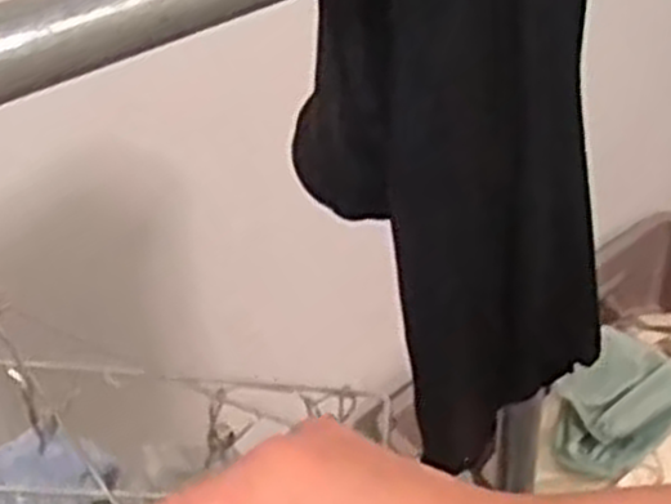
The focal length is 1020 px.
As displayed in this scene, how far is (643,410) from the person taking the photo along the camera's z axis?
0.952 meters

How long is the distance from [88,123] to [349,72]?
1.316 ft

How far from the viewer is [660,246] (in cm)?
124.6

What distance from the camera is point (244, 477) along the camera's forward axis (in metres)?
0.277

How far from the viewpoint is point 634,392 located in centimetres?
95.1

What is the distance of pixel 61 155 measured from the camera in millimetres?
721

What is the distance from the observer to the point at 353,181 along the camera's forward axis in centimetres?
38.9

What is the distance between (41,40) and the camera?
0.880ft

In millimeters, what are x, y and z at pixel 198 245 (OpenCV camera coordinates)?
(-103, -7, 808)

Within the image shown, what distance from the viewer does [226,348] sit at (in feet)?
2.822

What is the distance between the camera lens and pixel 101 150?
2.402 ft

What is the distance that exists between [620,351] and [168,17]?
0.774 meters

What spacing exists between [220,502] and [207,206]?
529 millimetres

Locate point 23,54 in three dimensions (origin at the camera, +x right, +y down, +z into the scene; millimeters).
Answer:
(-79, -51, 267)

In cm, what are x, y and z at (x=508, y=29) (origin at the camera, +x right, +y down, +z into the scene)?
(6.1, -7.9, 35.2)
